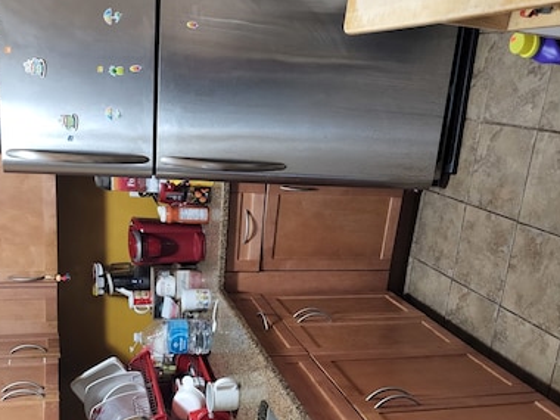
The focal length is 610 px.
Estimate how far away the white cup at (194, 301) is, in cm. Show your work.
Endpoints: (179, 300), (212, 300)
Real size ≈ 9.5 cm
Size in the image = 212 − 179 = 33 px
Distance from the camera = focal length × real size / size in the image = 610 × 9.5 / 33 = 175.6 cm
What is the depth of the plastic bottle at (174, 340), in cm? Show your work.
Endpoints: (133, 340), (213, 335)
Real size ≈ 23.2 cm
Size in the image = √((213 − 133)² + (340 − 335)²) = 80 px
Distance from the camera = focal length × real size / size in the image = 610 × 23.2 / 80 = 176.9 cm
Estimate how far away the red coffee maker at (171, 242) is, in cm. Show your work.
Endpoints: (128, 242), (206, 242)
Real size ≈ 22.9 cm
Size in the image = 206 − 128 = 78 px
Distance from the camera = focal length × real size / size in the image = 610 × 22.9 / 78 = 179.1 cm
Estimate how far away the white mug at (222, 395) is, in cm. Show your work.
Endpoints: (224, 377), (224, 412)
Real size ≈ 8.6 cm
Size in the image = 412 − 377 = 35 px
Distance from the camera = focal length × real size / size in the image = 610 × 8.6 / 35 = 149.9 cm
